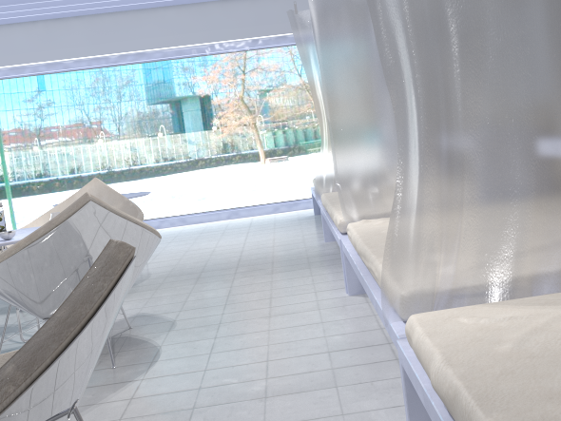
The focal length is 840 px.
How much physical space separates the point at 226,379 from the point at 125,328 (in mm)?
1363

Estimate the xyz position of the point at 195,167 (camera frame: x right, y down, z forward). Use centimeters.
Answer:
(-112, -57, 1130)

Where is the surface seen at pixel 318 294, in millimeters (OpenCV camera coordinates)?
(210, 460, 4688)

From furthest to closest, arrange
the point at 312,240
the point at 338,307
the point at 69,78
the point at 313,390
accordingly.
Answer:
the point at 69,78 > the point at 312,240 > the point at 338,307 > the point at 313,390

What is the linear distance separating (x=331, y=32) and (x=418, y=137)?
89.9 inches

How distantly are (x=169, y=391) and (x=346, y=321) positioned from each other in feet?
3.31

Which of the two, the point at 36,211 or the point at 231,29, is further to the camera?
the point at 36,211

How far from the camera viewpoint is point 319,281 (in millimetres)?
5051

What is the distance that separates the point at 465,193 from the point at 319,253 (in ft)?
12.8

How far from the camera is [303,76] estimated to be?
1119 cm

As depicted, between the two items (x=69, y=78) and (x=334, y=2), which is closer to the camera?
(x=334, y=2)

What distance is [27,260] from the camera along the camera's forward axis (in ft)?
12.2

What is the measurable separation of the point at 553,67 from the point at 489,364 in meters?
1.00

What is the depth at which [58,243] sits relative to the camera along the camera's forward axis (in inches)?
146

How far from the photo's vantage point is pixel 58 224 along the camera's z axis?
366 cm

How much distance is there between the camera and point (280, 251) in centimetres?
657

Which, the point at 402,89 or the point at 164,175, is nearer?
the point at 402,89

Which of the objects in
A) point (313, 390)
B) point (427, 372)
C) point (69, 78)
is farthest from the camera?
point (69, 78)

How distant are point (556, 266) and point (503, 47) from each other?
0.64 metres

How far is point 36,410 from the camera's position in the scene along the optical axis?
54.4 inches

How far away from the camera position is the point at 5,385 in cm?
130

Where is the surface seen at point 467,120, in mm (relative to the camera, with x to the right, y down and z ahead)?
(521, -251, 2310)

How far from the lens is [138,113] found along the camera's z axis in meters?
11.2
